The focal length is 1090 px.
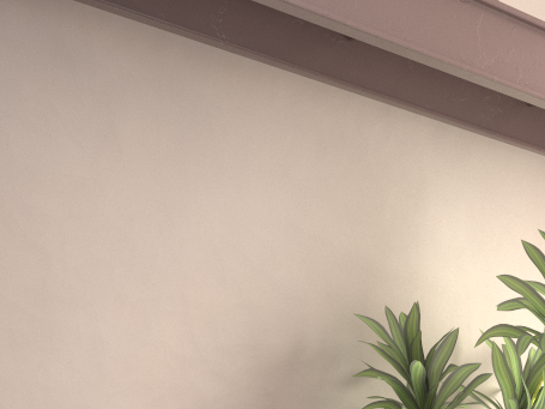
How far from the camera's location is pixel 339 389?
4050 mm

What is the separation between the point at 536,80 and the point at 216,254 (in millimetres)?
1143

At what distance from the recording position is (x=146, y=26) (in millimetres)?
3636

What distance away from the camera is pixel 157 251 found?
12.0ft

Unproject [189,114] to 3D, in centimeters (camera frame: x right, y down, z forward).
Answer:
(-25, -26, 371)

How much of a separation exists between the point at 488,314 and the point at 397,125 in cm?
84

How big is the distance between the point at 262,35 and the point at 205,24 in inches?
8.0

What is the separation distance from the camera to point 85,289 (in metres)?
3.53

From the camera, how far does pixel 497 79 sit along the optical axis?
11.2 ft

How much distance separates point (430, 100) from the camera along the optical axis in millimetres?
4208

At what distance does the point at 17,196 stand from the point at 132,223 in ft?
1.19

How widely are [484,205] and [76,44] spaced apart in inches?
66.0

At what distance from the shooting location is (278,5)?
3.06m

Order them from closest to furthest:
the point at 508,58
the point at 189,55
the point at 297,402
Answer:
the point at 508,58
the point at 189,55
the point at 297,402

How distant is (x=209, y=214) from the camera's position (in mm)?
3752

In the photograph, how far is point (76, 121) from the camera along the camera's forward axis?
3.51 m

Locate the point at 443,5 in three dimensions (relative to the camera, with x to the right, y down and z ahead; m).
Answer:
(0.48, -0.53, 3.33)

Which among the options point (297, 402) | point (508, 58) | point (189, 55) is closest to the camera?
point (508, 58)

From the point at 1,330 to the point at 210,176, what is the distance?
2.75ft

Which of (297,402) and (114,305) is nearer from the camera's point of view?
(114,305)

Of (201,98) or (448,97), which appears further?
(448,97)

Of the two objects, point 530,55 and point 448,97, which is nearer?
point 530,55

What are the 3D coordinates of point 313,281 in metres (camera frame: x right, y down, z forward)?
(0.14, 0.26, 3.98)
